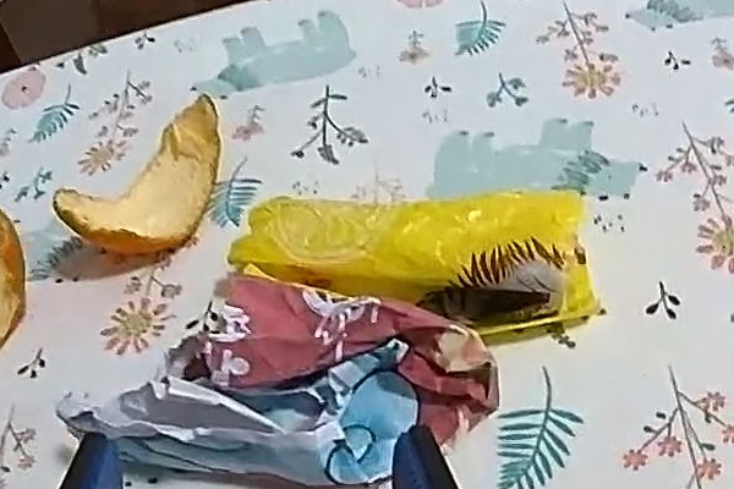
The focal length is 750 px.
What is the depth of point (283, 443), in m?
0.154
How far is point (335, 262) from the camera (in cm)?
18.6
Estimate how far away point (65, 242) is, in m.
0.261
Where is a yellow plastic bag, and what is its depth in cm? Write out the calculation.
Position in the image: (415, 245)
Edges: (236, 271), (587, 263)
Apparent size = √((587 - 236)² + (271 - 263)²) = 351 px
Physical size ≈ 8.9 cm
Distance from the camera = focal length · physical size / apparent size = 750 · 8.9 / 351 = 19.0 cm
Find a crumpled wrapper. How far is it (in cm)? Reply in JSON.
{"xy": [305, 385], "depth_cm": 16.0}
